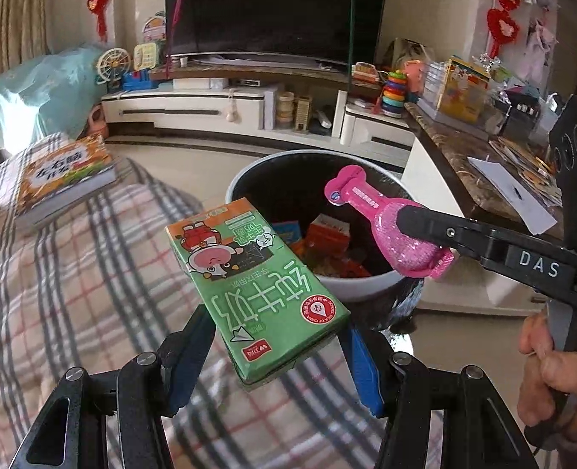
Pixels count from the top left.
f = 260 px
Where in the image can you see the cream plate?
No cream plate in view, so I can't say.

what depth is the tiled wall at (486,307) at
I can't tell, because I don't see any tiled wall.

Between the spot at pixel (73,200) and the spot at pixel (387,368), what's the distance?
348mm.

I want to know how far the spot at pixel (464,61) is from the camera.
561mm.

Where along the depth axis is the plaid cloth at (51,302), counting from the camera?
154mm.

Give the pixel coordinates of a round white-rimmed trash bin.
(244,173)

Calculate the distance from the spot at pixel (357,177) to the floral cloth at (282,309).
I don't see the floral cloth anywhere in the frame.

